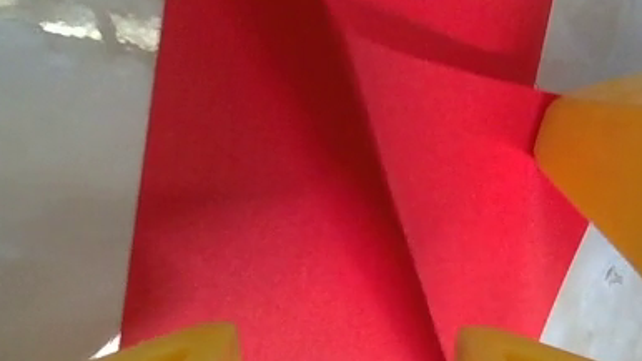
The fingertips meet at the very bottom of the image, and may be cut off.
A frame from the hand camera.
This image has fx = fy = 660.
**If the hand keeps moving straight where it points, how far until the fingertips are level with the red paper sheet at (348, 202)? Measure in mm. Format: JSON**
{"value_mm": 35}

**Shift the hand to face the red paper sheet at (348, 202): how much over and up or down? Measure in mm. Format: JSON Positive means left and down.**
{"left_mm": 0, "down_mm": -3}

